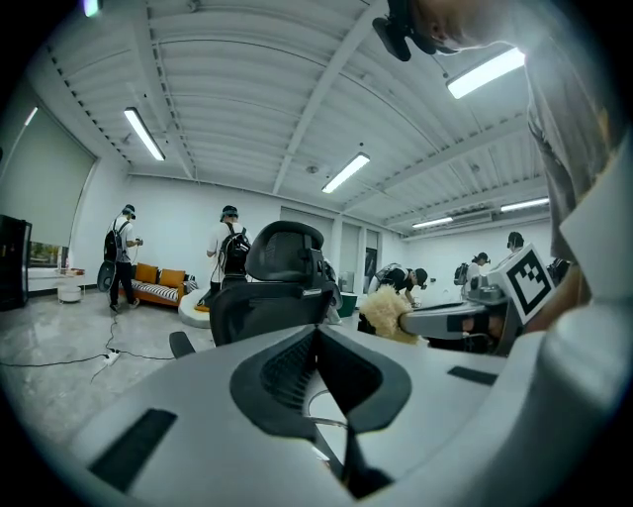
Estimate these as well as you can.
How distant is pixel (371, 216) from pixel (301, 195) (metres)?
Around 2.34 m
How distant is pixel (195, 143) from pixel (312, 285) (metres)?
Around 3.15 m
How distant is pixel (341, 115) from pixel (292, 208) (metres)?
Around 2.49 m
